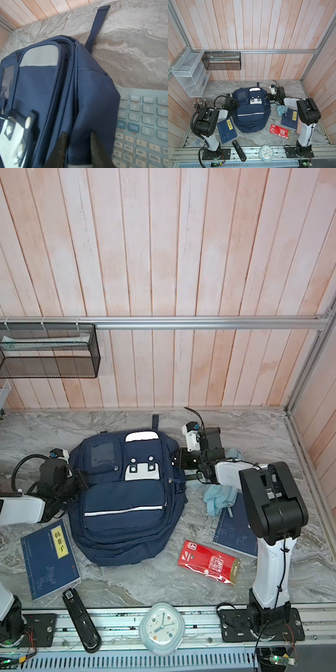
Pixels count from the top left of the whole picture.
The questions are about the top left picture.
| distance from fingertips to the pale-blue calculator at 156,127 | 0.090 metres |
